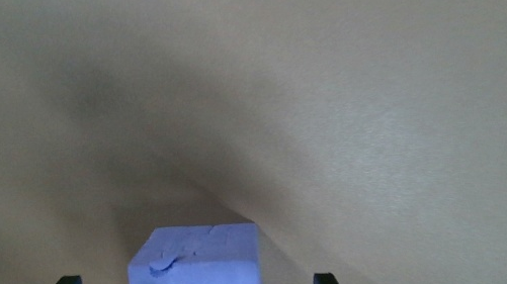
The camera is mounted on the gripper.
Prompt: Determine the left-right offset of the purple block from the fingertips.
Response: Roughly 0.002 m to the left for the purple block.

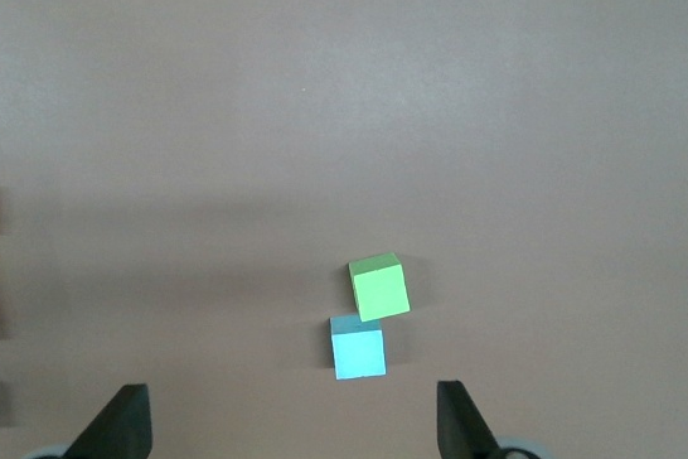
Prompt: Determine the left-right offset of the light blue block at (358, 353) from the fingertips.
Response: Roughly 0.053 m to the right for the light blue block at (358, 353).

